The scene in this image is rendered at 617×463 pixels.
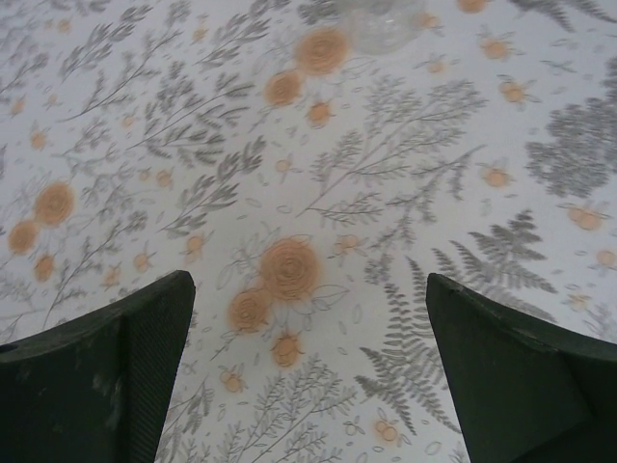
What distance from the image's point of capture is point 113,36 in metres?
0.35

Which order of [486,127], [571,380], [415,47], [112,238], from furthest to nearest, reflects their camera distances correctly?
1. [112,238]
2. [415,47]
3. [486,127]
4. [571,380]

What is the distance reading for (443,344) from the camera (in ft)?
0.41

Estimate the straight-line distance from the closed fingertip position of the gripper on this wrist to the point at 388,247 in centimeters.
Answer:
12.3

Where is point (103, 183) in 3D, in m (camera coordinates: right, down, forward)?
(-0.172, -0.041, 0.320)

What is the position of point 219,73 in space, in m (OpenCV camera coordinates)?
(-0.071, -0.132, 0.314)

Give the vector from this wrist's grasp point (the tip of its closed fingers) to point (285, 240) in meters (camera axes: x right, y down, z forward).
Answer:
(-0.015, -0.013, 0.126)

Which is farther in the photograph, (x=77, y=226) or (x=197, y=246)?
(x=77, y=226)

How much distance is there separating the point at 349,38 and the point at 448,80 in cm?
8.4

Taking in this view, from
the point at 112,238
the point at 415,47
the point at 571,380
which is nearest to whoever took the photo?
the point at 571,380

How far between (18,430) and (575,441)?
0.317 feet

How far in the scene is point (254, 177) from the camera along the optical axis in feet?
0.95

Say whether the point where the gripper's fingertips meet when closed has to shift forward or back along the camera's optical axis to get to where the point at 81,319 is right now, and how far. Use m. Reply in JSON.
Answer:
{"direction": "back", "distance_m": 0.052}

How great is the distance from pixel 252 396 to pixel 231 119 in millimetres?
211

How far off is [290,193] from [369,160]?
0.06 meters

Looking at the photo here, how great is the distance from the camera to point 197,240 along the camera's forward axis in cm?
29.1

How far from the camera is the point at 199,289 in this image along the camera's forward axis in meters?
0.28

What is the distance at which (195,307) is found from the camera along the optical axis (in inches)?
11.10

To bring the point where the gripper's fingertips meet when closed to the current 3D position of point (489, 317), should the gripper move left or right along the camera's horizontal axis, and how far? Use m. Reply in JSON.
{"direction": "right", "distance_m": 0.045}

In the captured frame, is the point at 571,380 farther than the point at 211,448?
No

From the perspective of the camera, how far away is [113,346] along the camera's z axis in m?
0.09

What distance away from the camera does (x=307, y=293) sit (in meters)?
0.27

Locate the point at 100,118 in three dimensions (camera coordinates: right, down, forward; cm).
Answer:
(-18.2, -10.2, 33.3)

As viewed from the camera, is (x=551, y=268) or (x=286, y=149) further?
(x=286, y=149)

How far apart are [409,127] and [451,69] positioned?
0.05 metres

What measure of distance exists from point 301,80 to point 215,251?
14.9 centimetres

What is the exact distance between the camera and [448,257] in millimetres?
249
